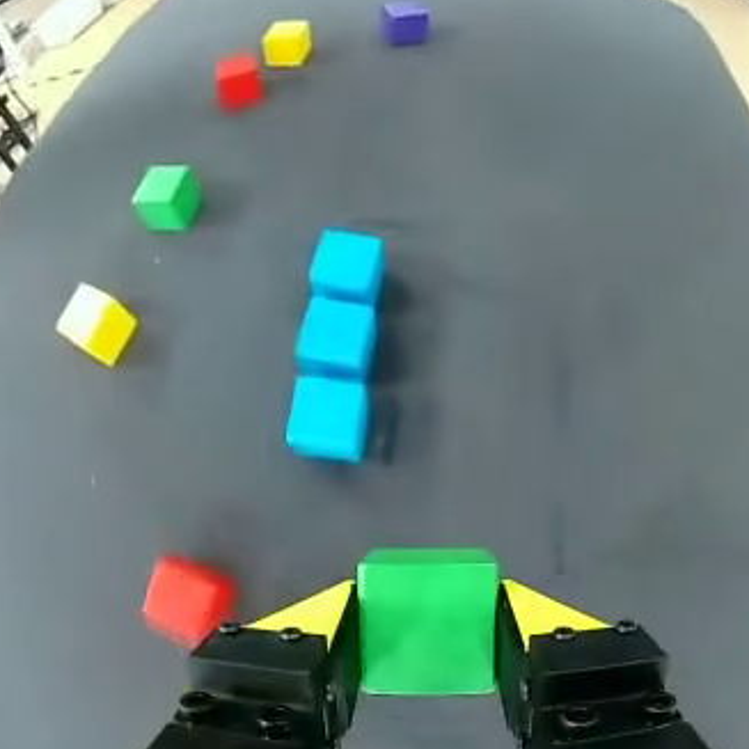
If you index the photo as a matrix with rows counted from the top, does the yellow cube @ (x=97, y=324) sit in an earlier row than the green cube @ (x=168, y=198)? no
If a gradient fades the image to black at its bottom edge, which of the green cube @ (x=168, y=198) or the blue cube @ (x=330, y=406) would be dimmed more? the blue cube
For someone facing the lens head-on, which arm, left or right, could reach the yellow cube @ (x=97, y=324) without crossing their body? right
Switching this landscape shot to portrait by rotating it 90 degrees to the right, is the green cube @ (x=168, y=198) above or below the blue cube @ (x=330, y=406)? above
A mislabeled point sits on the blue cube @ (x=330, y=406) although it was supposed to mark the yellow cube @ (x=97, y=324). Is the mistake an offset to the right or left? right
